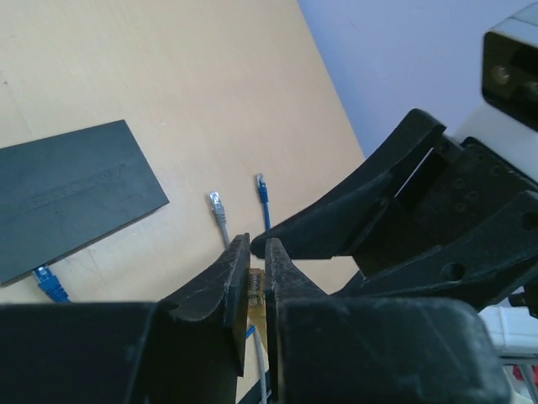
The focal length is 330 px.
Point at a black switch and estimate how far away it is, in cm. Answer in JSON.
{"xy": [71, 198], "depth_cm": 28.7}
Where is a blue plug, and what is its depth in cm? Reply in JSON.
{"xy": [50, 287], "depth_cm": 26.7}
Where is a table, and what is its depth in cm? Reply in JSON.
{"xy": [169, 76], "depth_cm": 42.8}
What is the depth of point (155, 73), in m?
0.413
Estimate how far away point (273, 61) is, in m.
0.600
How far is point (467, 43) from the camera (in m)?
0.583
